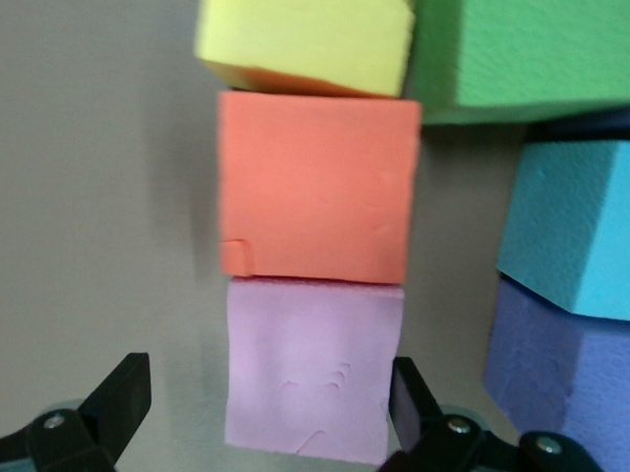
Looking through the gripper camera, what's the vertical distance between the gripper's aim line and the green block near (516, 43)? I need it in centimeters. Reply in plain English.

12.1 cm up relative to the gripper axis.

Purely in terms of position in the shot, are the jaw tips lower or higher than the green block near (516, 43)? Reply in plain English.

In the shot, the jaw tips appear lower than the green block near (516, 43).

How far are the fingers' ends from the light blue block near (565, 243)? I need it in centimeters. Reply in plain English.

It's 12.3 cm.

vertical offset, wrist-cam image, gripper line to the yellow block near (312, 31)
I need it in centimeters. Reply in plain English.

Offset is 12.3 cm up.

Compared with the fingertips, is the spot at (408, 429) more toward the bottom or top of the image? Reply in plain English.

The spot at (408, 429) is closer to the bottom edge than the fingertips.

